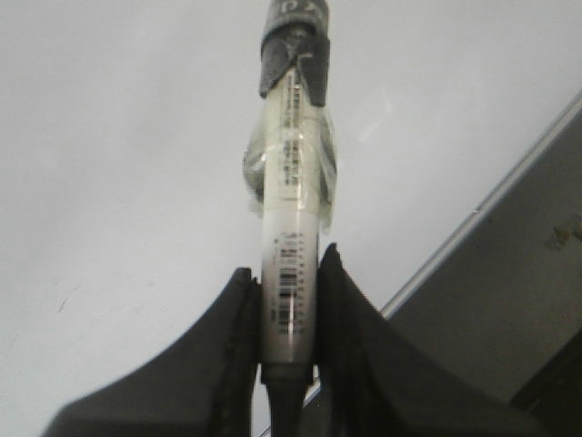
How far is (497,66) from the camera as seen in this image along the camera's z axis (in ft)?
1.25

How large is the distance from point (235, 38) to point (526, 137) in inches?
11.74

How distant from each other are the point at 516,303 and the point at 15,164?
105.1 cm

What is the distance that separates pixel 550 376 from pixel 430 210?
70.8 cm

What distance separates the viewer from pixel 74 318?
346mm

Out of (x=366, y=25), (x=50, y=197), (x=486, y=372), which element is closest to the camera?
(x=50, y=197)

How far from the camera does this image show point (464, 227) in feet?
1.49

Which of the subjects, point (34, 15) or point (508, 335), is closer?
point (34, 15)

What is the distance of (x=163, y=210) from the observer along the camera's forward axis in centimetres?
33.4

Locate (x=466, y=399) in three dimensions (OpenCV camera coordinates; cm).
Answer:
(2.5, 2.9, 6.4)

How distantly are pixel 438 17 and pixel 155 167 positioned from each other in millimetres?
240

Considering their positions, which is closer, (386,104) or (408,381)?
(408,381)

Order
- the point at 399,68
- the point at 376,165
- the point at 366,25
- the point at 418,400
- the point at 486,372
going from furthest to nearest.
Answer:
the point at 486,372 > the point at 376,165 > the point at 399,68 > the point at 366,25 > the point at 418,400

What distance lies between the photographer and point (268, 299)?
10.5 centimetres

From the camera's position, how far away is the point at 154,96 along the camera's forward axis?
0.30m

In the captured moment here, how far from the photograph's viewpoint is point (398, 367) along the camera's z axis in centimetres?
7.3

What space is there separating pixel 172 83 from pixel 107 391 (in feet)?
0.86

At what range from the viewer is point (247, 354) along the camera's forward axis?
95mm

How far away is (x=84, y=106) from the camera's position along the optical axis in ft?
0.94

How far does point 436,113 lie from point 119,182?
26.1 centimetres

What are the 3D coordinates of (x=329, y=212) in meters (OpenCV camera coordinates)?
(0.010, 0.004, 0.120)

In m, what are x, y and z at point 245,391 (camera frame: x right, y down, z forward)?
(-0.010, 0.040, 0.094)

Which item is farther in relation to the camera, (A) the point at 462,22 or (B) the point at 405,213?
(B) the point at 405,213
